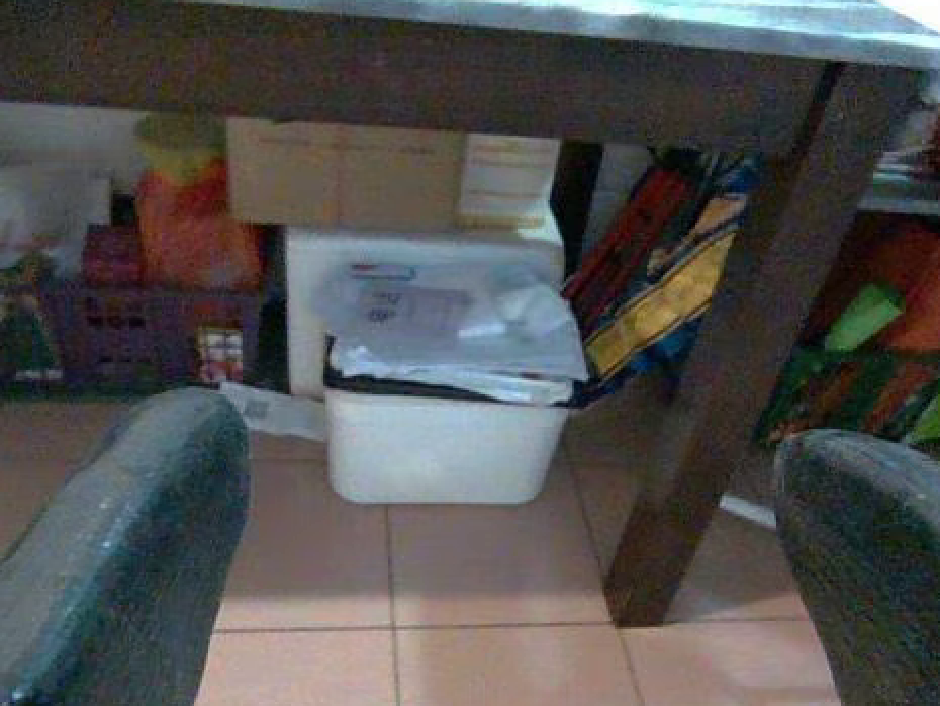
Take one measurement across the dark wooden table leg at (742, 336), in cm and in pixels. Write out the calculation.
Real span ≈ 7.7 cm
Edges: (706, 319), (784, 357)
Span in the image = sqrt((784 - 706)^2 + (357 - 319)^2) = 87 px
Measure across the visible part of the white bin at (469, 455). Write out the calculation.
Real span ≈ 28.3 cm
Edges: (329, 443), (549, 462)
Span in the image = sqrt((549 - 329)^2 + (462 - 443)^2) = 221 px
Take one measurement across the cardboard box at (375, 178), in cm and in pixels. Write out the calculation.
Real span ≈ 42.7 cm
Edges: (228, 169), (549, 189)
Span in the image = sqrt((549 - 228)^2 + (189 - 169)^2) = 322 px
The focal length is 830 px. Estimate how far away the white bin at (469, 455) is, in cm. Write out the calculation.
Distance = focal length * real span / span in the image = 830 * 28.3 / 221 = 106.3 cm
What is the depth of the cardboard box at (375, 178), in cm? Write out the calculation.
Distance = focal length * real span / span in the image = 830 * 42.7 / 322 = 110.1 cm
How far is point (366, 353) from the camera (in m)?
0.94
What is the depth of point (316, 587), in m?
0.99
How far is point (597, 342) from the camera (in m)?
1.15
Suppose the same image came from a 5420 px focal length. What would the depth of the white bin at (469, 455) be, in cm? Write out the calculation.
Distance = focal length * real span / span in the image = 5420 * 28.3 / 221 = 694.1 cm
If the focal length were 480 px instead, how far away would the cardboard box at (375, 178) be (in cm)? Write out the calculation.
Distance = focal length * real span / span in the image = 480 * 42.7 / 322 = 63.7 cm
